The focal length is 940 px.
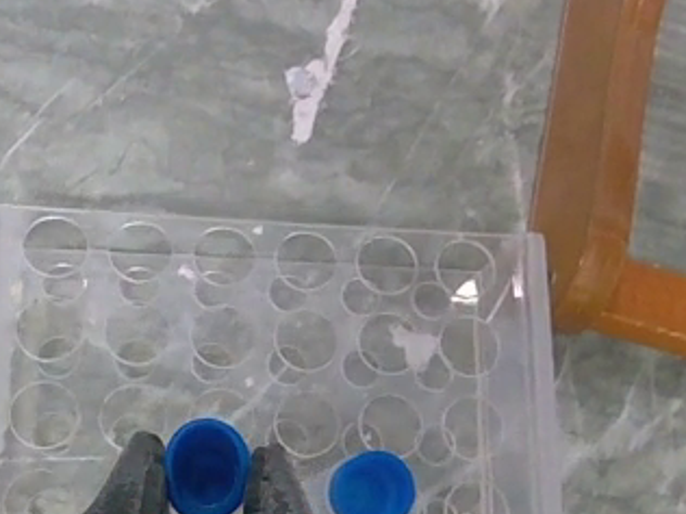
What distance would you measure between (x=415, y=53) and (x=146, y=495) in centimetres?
19.7

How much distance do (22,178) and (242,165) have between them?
5.9 cm

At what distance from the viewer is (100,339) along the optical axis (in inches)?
9.17

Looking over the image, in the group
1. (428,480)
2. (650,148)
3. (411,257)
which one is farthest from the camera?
(650,148)

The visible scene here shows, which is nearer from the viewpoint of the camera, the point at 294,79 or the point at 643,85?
the point at 643,85

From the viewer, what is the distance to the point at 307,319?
247 mm

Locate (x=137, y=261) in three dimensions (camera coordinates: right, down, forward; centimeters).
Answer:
(-5.4, 0.1, 24.2)

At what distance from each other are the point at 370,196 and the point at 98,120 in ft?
0.25

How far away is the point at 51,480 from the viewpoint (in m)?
0.22

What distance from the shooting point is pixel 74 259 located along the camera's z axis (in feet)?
0.78

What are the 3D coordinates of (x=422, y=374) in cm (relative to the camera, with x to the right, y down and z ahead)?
(2.0, 3.1, 24.8)

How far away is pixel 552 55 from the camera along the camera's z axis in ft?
0.96

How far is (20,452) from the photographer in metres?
0.22

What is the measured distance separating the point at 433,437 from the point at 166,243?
0.282ft

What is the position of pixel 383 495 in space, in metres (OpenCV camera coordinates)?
(0.006, 0.039, 0.151)

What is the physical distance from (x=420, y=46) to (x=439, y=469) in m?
0.12

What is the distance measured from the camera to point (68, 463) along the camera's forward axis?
22.1cm

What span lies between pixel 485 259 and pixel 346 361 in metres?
0.05

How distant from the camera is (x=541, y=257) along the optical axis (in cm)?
24.6

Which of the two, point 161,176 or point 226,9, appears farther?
point 226,9

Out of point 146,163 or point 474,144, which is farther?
point 474,144

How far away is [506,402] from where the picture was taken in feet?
0.82

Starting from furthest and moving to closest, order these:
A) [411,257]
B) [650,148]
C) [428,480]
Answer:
[650,148] > [411,257] > [428,480]
